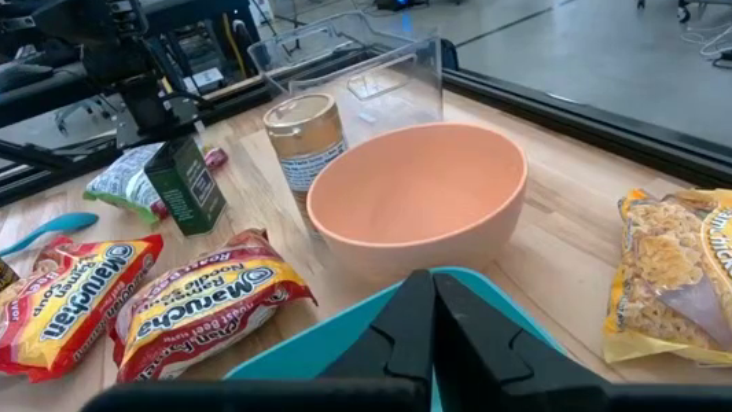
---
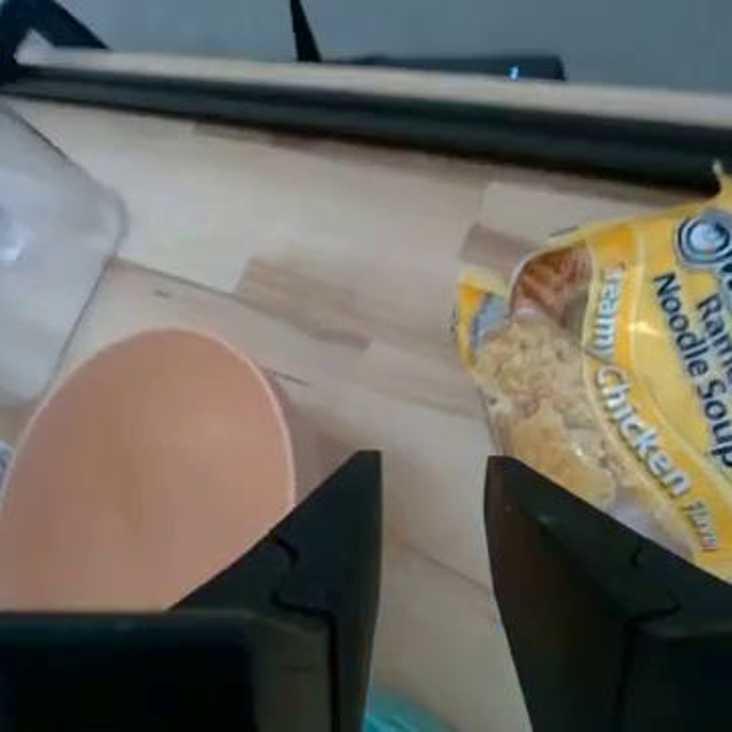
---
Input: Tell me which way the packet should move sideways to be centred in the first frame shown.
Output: right
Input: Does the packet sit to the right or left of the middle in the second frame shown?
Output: right
